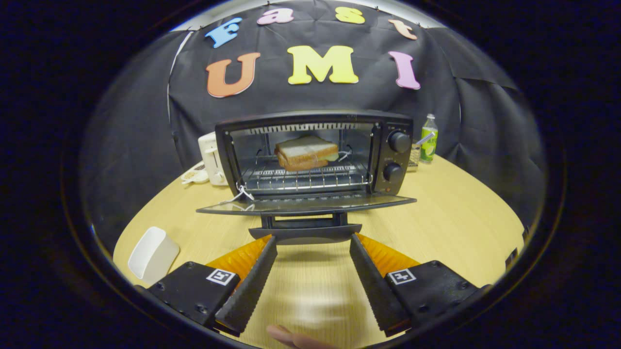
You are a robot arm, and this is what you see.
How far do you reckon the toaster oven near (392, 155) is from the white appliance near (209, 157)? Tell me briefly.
About 39.2 cm.
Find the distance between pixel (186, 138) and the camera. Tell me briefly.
Roughly 60.9 cm from the viewpoint.
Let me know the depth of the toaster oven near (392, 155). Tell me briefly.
About 24.0 cm from the camera.
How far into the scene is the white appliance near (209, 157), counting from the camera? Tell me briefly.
Looks like 32.2 cm.
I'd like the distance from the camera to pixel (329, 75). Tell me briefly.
The camera is 56.9 cm from pixel (329, 75).
